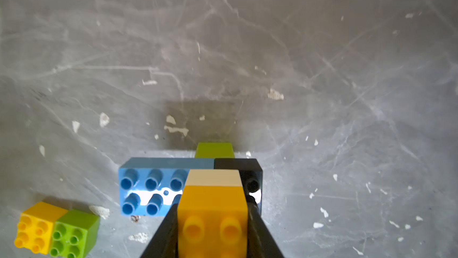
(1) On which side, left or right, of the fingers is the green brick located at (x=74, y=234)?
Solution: Left.
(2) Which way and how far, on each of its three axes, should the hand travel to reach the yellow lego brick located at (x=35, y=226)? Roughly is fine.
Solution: 0.17 metres left, 0.08 metres down and 0.04 metres forward.
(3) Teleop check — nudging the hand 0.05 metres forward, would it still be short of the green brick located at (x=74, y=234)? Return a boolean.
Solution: False
